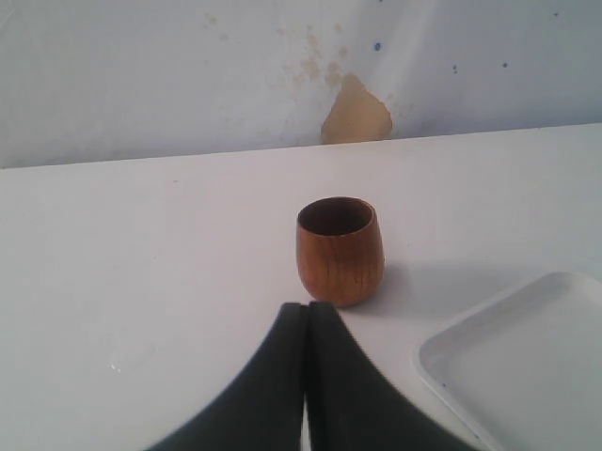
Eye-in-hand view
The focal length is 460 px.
<question>Distance from camera to the wooden cup at [340, 250]: does it exceed 21 inches? Yes or no?</question>
<answer>No</answer>
<question>Check whether the distance from the camera to the point at [452, 233] is below 8 inches. Yes or no?</question>
<answer>No</answer>
<question>Looking at this photo, is the point at [82, 155] farther from the camera than the point at [61, 285]? Yes or no?</question>
<answer>Yes</answer>
<question>Distance from camera to the point at [177, 125] minus distance to the point at [197, 374]: what is it?</question>
<answer>Looks like 15.4 inches.</answer>
<question>Checking: how far is the point at [38, 189] from my camera right now?</question>
<answer>The camera is 28.1 inches from the point at [38, 189].</answer>
<question>Now find how far the wooden cup at [340, 250] is from the point at [61, 285].</question>
<answer>About 12.1 inches apart.</answer>
<question>depth from camera for the point at [216, 54]</question>
<answer>The camera is 26.8 inches from the point at [216, 54].</answer>
